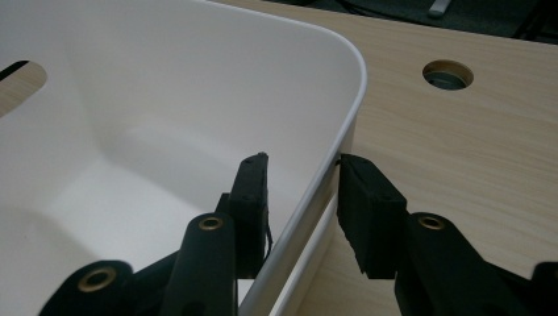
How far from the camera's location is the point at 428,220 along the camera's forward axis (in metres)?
0.071

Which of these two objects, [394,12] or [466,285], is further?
[394,12]

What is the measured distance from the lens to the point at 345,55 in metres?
0.140

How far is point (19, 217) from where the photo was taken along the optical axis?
0.239m

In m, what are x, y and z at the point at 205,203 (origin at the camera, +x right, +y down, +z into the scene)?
(-0.060, 0.037, 0.237)

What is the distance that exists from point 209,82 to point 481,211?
0.761ft

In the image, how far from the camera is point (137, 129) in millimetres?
288

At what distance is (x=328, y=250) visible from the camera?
21.6cm

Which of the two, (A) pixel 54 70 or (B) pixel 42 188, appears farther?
(B) pixel 42 188

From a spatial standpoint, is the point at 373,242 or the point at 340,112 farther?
the point at 340,112

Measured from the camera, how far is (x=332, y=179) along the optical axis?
0.103m

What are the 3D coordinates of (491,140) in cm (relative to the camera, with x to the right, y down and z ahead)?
(19.2, -1.7, 25.5)

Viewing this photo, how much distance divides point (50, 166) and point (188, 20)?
0.181 meters

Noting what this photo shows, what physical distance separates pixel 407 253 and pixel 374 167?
0.029 meters

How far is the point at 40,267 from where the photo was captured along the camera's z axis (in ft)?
0.726

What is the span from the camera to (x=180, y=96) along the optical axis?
0.245 metres

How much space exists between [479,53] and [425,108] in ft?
0.361
